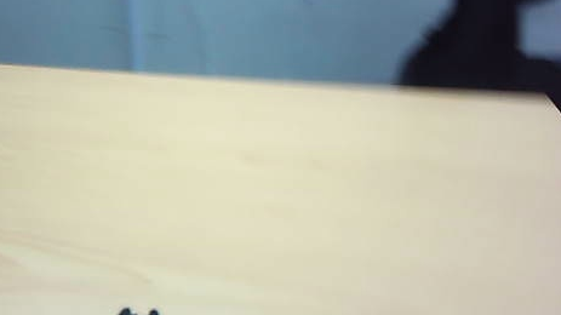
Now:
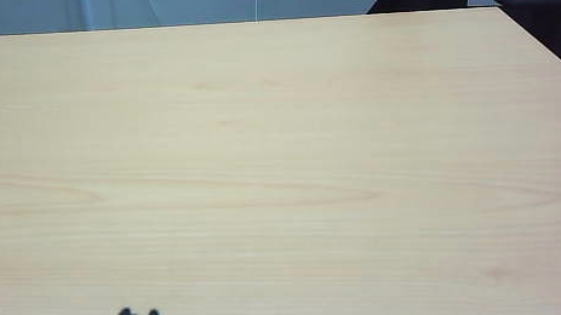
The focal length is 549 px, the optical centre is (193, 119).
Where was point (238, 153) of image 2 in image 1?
[286, 252]
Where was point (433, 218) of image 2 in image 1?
out of view
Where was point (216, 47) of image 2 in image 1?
[269, 115]
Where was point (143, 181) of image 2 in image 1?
[194, 272]
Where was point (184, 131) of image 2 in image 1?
[235, 217]
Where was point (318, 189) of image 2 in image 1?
[361, 311]
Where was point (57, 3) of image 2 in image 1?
[106, 1]
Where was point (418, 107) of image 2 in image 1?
[465, 223]
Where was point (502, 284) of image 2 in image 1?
out of view
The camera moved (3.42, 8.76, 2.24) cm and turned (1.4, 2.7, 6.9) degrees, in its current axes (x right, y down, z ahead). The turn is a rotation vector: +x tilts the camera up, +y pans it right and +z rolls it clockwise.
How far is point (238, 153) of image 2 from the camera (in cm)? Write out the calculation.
Same point in image 1: (286, 252)
Lens distortion: small
Corrected for the turn = (286, 252) rotated by (-1.4, -2.7, -6.9) degrees = (276, 255)
Shift in y = 255 - 153 = 102 px
Pixels from centre = 255 - 119 = 136 px
Depth = (focal length * move down - pixels from centre * move ahead) / shift = (549 * 8.76 - 136 * 2.24) / 102 = (4809.24 - 304.64) / 102 = 4504.6 / 102 = 44.2 cm
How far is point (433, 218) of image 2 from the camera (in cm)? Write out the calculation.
Same point in image 1: out of view, so can't triangulate
Depth: about 35.4 cm
